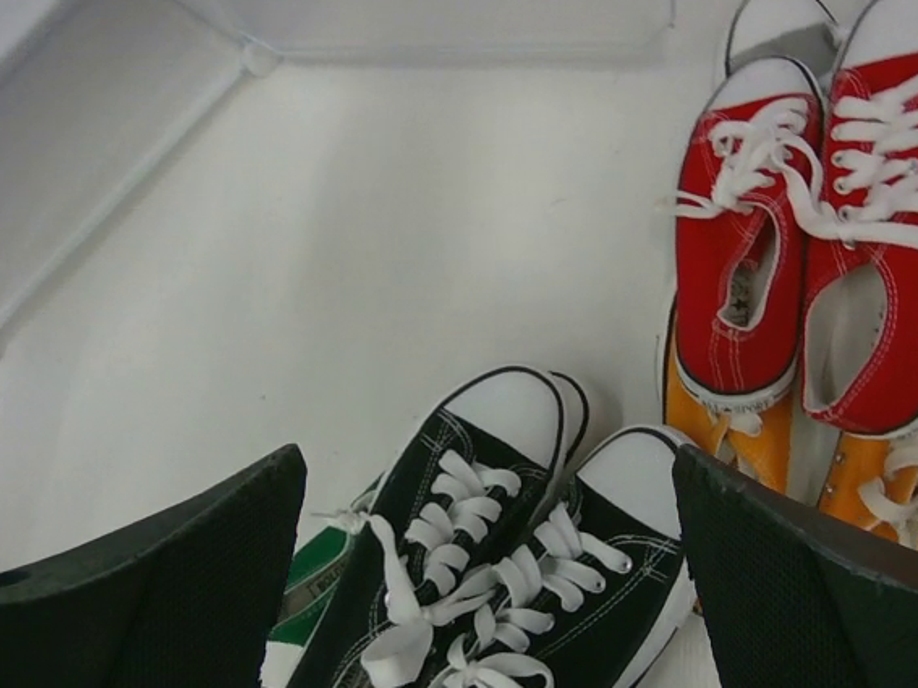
Which sideways direction, right or left, would not bring the gripper nearer to the black canvas sneaker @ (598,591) as the camera sees it?

left

Horizontally speaking, is the orange shoe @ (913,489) between the black canvas sneaker and the right edge of the image?

yes

Suppose the image were accidentally flipped top-to-bottom. On which side of centre would the orange shoe then be, right or left?

right

